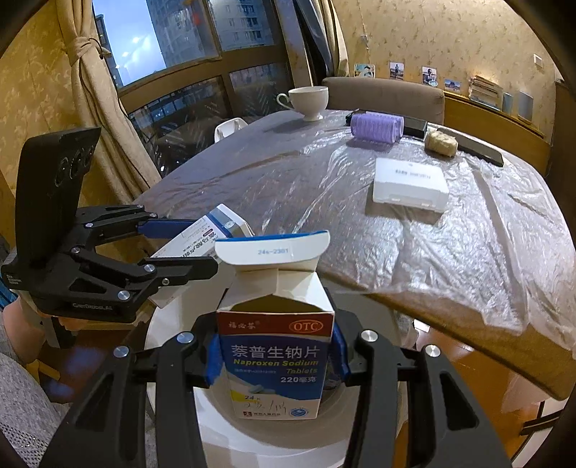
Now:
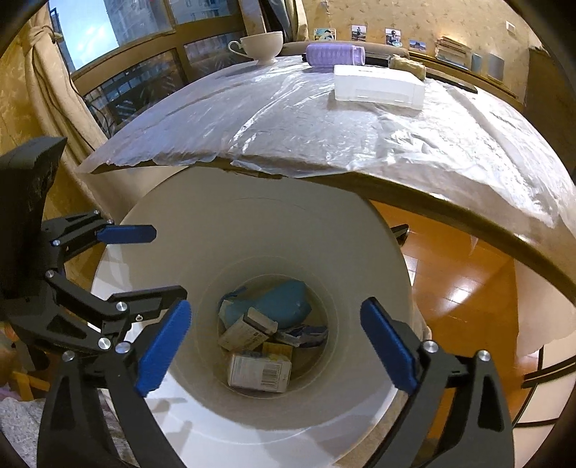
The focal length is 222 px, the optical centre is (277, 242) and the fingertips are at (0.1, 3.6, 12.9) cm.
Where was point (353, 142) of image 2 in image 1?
[378, 263]
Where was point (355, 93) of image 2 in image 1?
[390, 197]
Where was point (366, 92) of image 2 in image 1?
[398, 196]
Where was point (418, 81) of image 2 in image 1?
[444, 183]
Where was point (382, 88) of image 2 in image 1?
[412, 193]
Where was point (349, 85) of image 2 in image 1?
[385, 190]
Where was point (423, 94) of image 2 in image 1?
[449, 190]
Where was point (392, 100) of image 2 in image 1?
[419, 204]
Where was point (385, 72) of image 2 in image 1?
[417, 172]
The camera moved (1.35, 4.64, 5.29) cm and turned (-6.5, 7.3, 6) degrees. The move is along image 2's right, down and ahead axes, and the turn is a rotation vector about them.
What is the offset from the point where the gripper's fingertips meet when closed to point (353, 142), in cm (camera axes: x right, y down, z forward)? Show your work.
Match in image 1: (378, 263)
Lens distortion: too large to triangulate
Depth ≈ 11.1 cm
Right of the camera ≈ 4.3 cm
Down from the camera ≈ -5.6 cm
From the fingertips = (right, down, depth) - fingertips = (4.3, -5.6, 11.1) - (0.1, 3.6, 12.9) = (4.2, -9.2, -1.8) cm
If I closed now, would that point be between the fingertips? no
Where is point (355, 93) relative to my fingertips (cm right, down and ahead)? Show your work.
Match in image 1: (390, 197)
Lens distortion: too large to triangulate
Depth ≈ 14.4 cm
Right of the camera ≈ 6.4 cm
Down from the camera ≈ -12.2 cm
From the fingertips = (right, down, depth) - fingertips = (6.4, -12.2, 14.4) - (0.1, 3.6, 12.9) = (6.3, -15.8, 1.5) cm
If I closed now, would that point be between the fingertips? no
